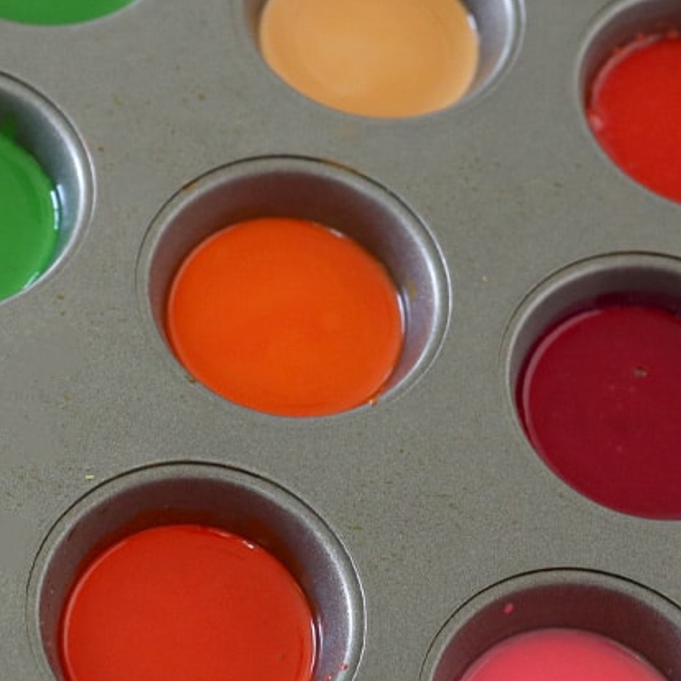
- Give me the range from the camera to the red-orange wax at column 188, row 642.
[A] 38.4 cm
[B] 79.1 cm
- A
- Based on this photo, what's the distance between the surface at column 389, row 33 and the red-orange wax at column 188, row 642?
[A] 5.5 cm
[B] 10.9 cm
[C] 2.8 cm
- B
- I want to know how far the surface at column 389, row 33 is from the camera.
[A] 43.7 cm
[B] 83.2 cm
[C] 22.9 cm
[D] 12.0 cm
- A
